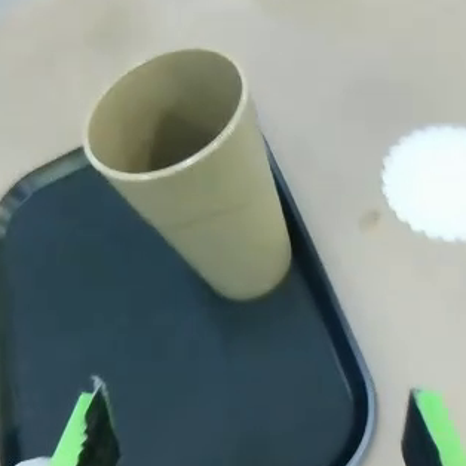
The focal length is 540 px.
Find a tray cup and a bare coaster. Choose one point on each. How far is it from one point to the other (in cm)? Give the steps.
Tray cup: at (195, 168), depth ≈ 22.8 cm
Bare coaster: at (448, 183), depth ≈ 37.3 cm
Offset in the image plane ≈ 16.8 cm
Depth offset = 37.3 - 22.8 = 14.5 cm
Total distance = √(offset in the image plane² + depth offset²) = √(16.8² + 14.5²) = 22.2 cm
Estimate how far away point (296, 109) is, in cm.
44.2
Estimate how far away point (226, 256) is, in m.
0.304
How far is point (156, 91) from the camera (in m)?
0.280
